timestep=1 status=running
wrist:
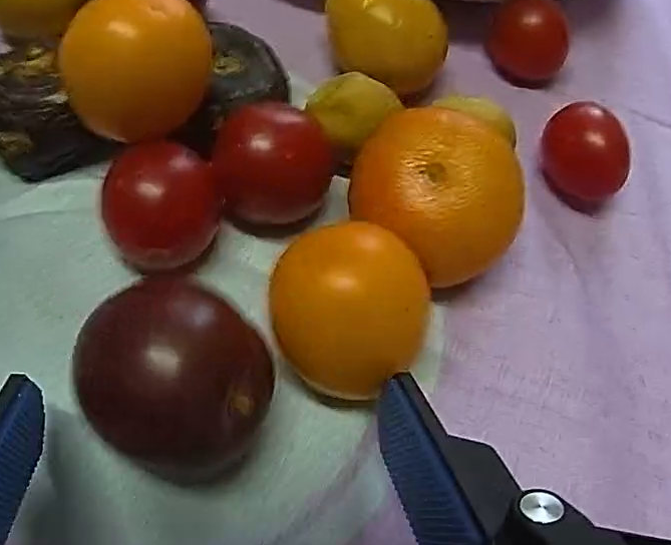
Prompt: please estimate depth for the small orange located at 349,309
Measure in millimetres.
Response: Somewhere near 125 mm.

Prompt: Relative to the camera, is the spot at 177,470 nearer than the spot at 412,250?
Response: Yes

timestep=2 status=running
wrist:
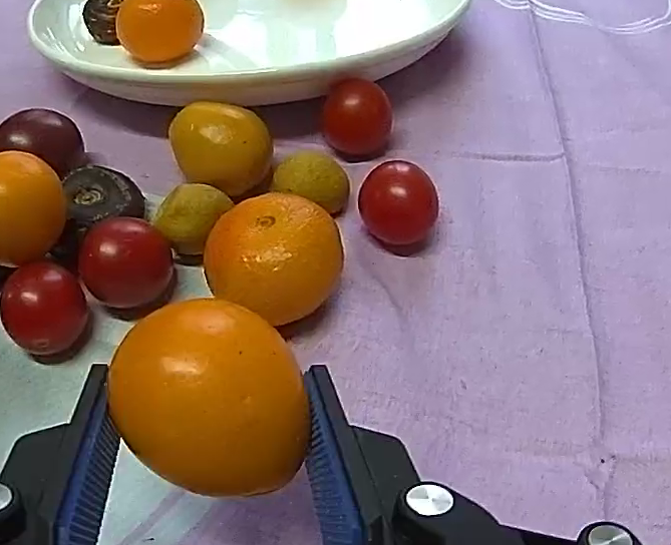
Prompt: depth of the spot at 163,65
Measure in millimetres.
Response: Somewhere near 302 mm.

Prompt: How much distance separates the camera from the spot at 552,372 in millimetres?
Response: The camera is 186 mm from the spot at 552,372.

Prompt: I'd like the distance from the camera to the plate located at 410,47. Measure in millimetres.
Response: About 257 mm from the camera.

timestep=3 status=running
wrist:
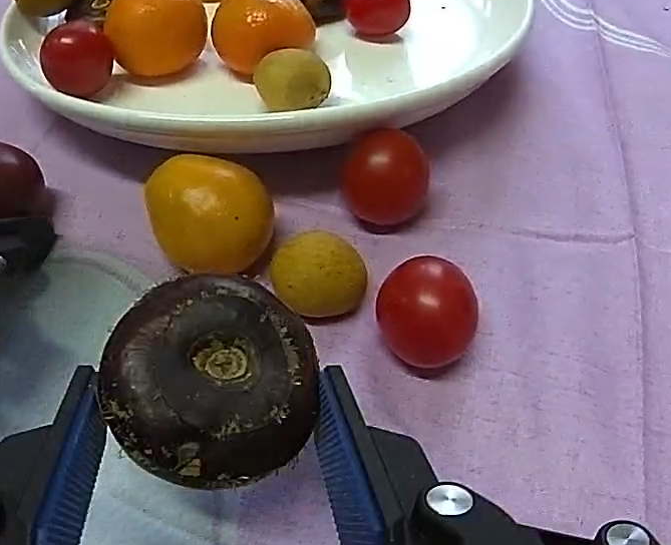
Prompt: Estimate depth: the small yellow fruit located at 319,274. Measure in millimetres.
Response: Approximately 176 mm.

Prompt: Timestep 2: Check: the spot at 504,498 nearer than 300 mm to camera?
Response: Yes

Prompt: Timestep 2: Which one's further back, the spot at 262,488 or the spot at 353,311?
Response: It's the spot at 353,311.

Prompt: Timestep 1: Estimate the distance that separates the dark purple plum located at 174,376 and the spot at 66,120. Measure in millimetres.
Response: It's about 86 mm.

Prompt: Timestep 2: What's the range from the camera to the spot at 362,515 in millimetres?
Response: It's 81 mm away.

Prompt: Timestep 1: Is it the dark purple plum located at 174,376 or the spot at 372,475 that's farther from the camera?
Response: The farther one is the spot at 372,475.

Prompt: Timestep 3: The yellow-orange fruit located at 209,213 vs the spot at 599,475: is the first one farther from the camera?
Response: Yes

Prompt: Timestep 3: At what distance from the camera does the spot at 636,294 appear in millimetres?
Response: It's 190 mm away.

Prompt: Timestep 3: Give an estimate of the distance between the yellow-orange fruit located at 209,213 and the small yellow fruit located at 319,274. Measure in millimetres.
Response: ~37 mm

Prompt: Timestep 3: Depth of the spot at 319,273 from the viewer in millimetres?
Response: Its depth is about 176 mm.

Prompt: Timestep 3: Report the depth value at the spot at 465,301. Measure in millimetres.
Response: 165 mm or so.

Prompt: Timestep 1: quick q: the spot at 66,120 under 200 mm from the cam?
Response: Yes

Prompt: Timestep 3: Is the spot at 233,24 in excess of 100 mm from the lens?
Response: Yes

